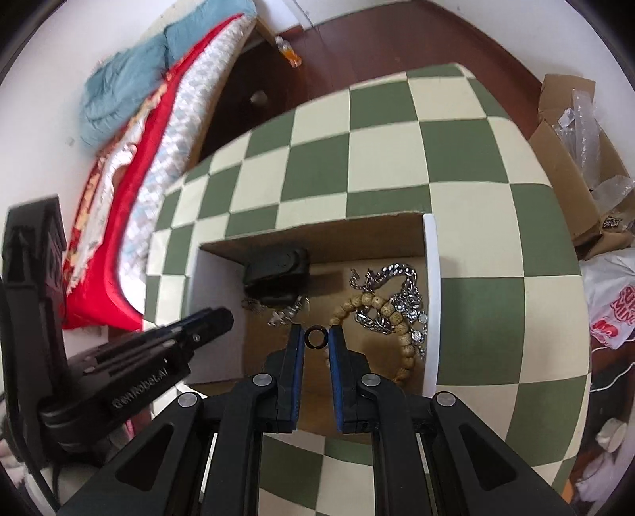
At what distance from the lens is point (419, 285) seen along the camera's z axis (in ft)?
0.537

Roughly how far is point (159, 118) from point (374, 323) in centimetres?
75.7

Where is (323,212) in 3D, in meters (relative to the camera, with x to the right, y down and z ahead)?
(0.007, -0.051, 0.216)

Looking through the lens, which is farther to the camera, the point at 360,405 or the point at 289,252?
the point at 289,252

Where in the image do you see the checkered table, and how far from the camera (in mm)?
[381,159], 201 mm

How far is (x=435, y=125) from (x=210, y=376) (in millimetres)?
305

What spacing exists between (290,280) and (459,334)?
13.3 cm

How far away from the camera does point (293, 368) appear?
0.088m

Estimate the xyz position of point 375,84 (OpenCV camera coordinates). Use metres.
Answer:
(0.072, -0.222, 0.225)

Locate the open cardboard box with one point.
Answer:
(431, 286)

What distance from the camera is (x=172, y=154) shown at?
460 mm

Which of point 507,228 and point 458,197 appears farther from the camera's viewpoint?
point 458,197

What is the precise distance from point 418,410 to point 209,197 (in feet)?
1.093

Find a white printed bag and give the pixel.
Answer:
[611,294]

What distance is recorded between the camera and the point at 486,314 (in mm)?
138

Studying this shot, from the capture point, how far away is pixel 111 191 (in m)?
0.435

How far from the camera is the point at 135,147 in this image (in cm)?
49.9

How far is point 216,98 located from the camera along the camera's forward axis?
64.4 cm

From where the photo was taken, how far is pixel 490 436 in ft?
0.145

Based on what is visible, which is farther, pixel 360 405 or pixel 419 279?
pixel 419 279

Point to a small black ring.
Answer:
(316,337)

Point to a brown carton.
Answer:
(572,175)
